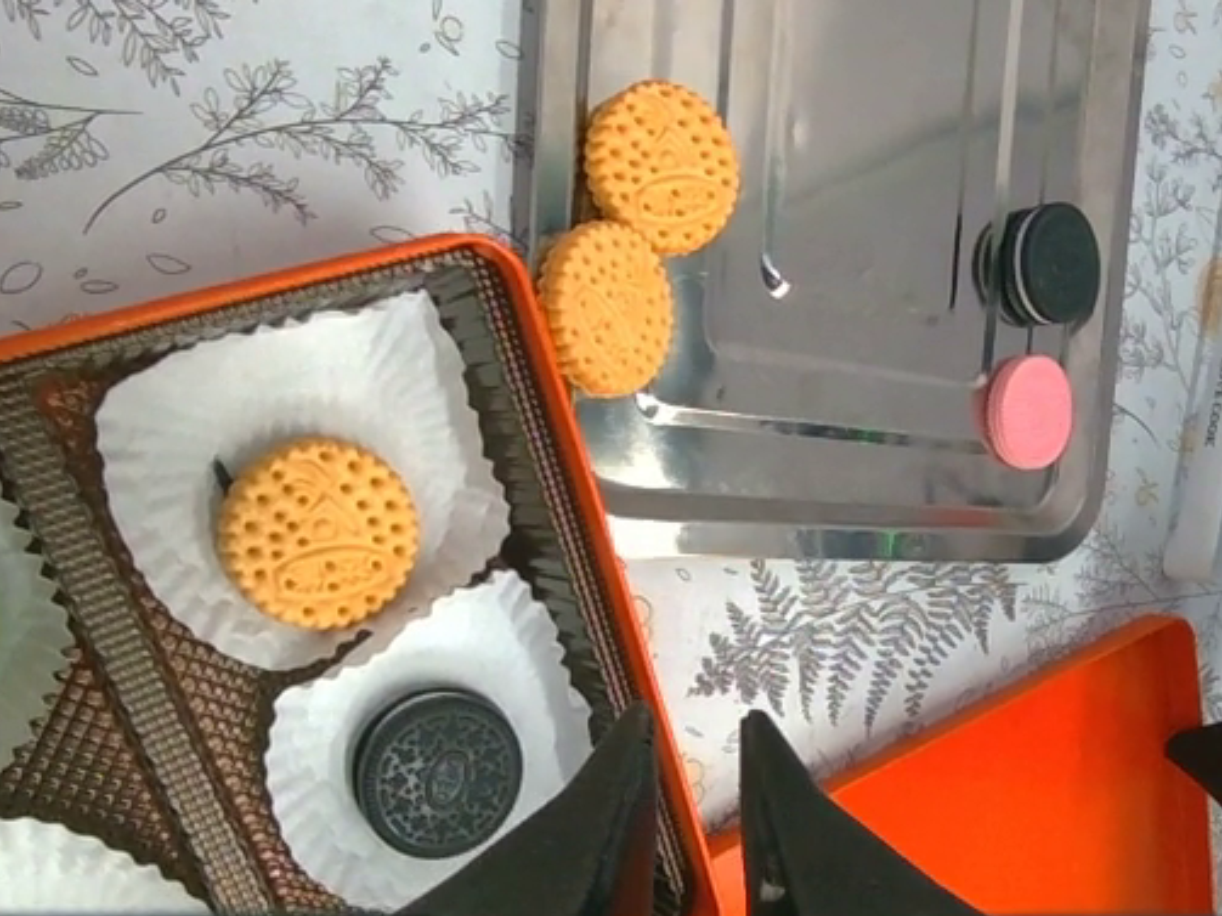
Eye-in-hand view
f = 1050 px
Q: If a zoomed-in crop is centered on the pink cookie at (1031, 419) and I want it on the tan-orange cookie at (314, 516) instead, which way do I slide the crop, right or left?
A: left
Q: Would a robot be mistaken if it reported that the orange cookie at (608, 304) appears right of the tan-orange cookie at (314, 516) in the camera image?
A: no
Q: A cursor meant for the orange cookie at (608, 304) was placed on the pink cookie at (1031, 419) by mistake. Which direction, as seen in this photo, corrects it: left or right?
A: left
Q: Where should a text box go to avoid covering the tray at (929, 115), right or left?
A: left
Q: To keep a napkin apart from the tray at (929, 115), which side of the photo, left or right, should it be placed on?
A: left
